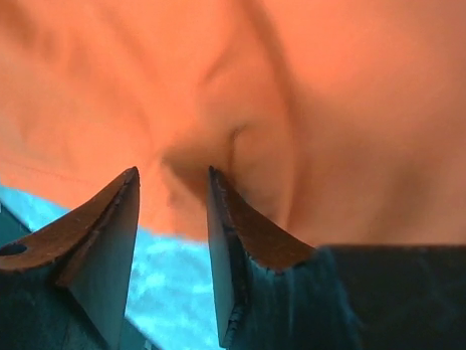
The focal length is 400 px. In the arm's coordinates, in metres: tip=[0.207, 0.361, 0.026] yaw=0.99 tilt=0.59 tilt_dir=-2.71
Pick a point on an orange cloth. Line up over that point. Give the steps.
Orange cloth: pixel (296, 40)
Spot straight below the gripper: (185, 163)
Gap right in the image ≈ 0.035 m
Gap up in the image ≈ 0.055 m
Image right, in the arm's axes = (cos(yaw), sin(yaw)) = (cos(0.99), sin(0.99)) = (0.549, 0.836)
Image up, in the arm's axes = (-sin(yaw), cos(yaw)) = (-0.836, 0.549)
Move = gap right × image right + gap up × image up = 0.035 × (0.549, 0.836) + 0.055 × (-0.836, 0.549) = (-0.027, 0.059) m
Target = tip + move = (0.207, 0.361) + (-0.027, 0.059) = (0.180, 0.420) m
Distance to move = √((-0.027)² + 0.059²) = 0.065 m
Lined up already (within 0.02 m)? 0.065 ≥ 0.02, so no
